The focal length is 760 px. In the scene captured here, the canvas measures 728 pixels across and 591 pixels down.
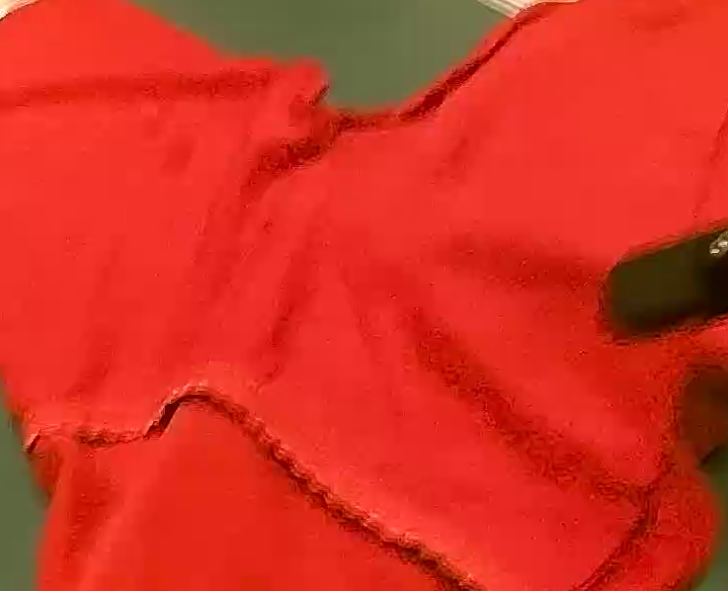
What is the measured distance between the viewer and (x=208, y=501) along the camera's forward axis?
17.9 cm

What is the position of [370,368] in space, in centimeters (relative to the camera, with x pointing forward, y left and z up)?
(21.2, -0.2, -2.1)

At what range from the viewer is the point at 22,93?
1.164 feet

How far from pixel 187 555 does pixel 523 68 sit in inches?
9.89

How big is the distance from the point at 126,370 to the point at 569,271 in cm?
13.8

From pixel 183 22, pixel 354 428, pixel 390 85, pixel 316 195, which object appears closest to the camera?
pixel 354 428

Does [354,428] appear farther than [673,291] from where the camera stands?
Yes

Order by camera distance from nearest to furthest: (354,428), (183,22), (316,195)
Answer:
(354,428), (316,195), (183,22)

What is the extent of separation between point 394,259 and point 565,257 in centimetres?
5.4

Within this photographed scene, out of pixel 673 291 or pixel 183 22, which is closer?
pixel 673 291

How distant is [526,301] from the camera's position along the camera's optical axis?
22.1cm

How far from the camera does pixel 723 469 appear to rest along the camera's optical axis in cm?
18.5

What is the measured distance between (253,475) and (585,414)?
0.287ft

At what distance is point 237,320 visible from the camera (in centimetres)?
22.9

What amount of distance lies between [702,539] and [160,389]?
0.154 m

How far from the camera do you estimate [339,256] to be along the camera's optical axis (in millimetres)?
247

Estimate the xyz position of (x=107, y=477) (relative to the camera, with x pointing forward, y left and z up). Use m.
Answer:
(0.187, 0.069, -0.046)

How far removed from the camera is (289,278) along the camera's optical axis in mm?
238

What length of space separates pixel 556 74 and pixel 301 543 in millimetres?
240

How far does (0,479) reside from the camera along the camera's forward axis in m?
0.203

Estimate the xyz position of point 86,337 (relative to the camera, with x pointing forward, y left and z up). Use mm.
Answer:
(230, 89, -11)

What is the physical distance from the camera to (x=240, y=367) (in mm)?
213

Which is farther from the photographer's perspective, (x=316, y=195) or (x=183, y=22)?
(x=183, y=22)
